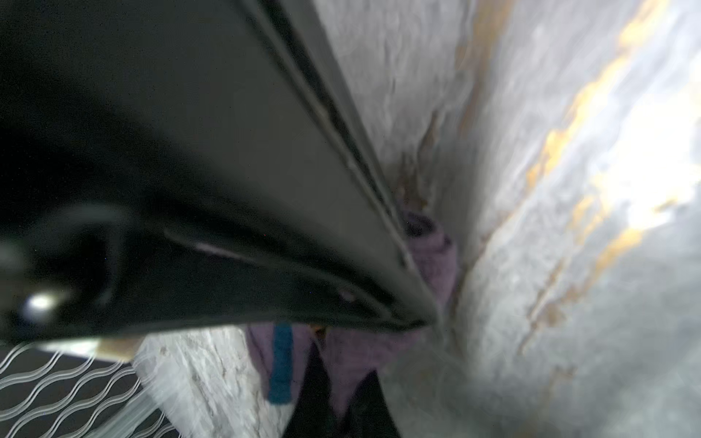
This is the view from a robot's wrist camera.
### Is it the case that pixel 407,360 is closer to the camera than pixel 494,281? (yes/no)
no

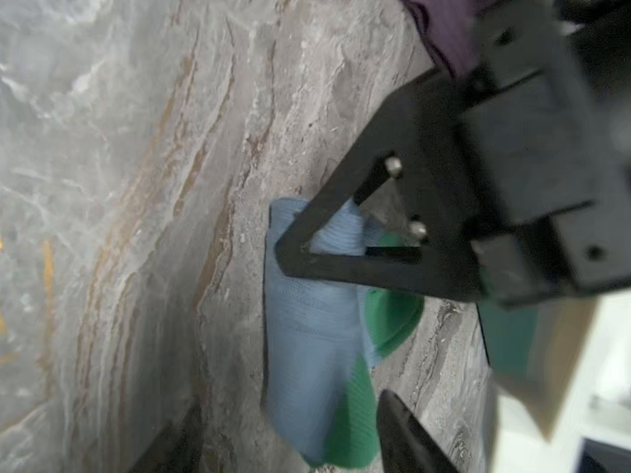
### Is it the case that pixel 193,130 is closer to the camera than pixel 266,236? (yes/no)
yes

